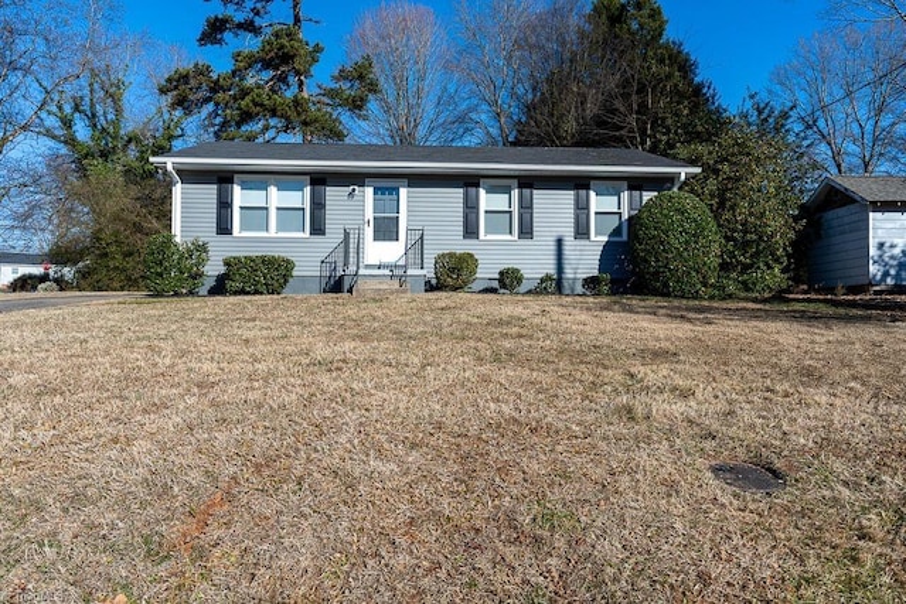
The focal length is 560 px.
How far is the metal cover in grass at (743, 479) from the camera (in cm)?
257.8
